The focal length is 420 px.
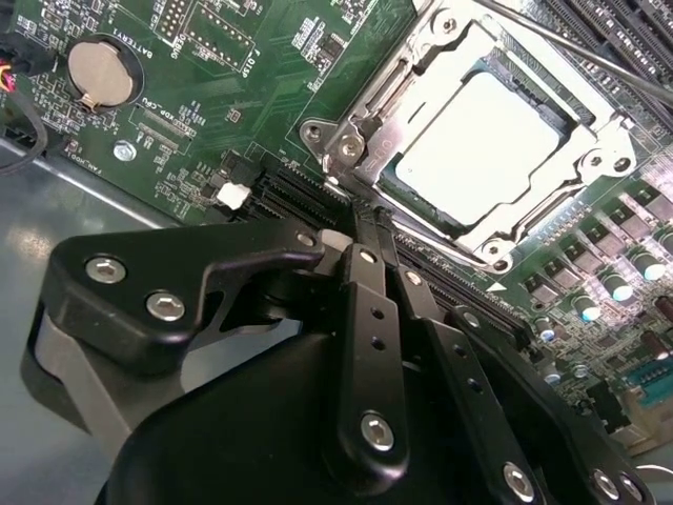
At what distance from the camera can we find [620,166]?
14.7cm

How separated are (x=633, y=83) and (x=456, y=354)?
108 mm

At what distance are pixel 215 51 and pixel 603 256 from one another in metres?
0.163

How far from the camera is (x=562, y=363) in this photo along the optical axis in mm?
206

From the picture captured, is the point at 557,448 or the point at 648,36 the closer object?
the point at 557,448

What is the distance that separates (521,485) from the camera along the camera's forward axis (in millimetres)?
64

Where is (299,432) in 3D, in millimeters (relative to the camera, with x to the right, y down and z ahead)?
(-5, 28, 65)

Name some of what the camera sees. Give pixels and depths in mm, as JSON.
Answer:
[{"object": "flat square silvery cpu", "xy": [480, 142], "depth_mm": 136}]

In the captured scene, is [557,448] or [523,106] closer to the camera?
[557,448]

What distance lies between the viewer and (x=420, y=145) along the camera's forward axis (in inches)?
5.42

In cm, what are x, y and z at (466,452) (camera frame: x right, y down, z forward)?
(2.2, 3.4, 6.9)

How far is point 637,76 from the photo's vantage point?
12.9 cm

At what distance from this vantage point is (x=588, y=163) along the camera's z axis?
0.140 metres

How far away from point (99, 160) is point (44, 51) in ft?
0.124

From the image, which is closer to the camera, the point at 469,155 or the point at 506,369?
the point at 506,369

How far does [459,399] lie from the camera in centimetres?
7.7

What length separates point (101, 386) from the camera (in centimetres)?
6.4

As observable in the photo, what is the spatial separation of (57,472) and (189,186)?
0.190 metres
